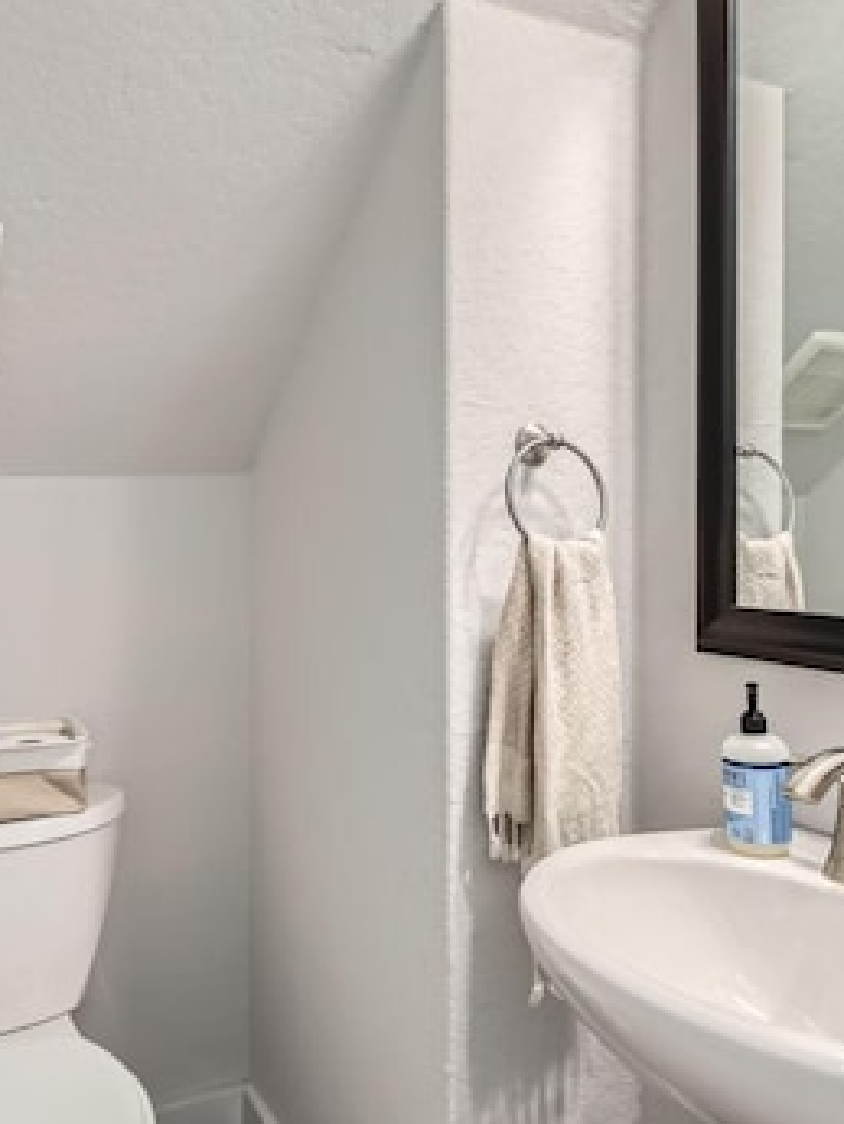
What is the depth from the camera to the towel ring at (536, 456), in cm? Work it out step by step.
Edges: (528, 422), (527, 535)
Actual span parallel to the image plane: about 15.1 cm
Span in pixels = sqrt((528 - 527)^2 + (535 - 422)^2) = 113 px
Focal length: about 930 px
Distance from the camera = focal length * actual span / span in pixels = 930 * 15.1 / 113 = 124.3 cm
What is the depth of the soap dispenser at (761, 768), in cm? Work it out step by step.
Edges: (755, 681), (754, 855)
Actual span parallel to the image plane: about 20.0 cm
Span in pixels = sqrt((755 - 754)^2 + (855 - 681)^2) = 174 px
Distance from the camera = focal length * actual span / span in pixels = 930 * 20.0 / 174 = 106.9 cm
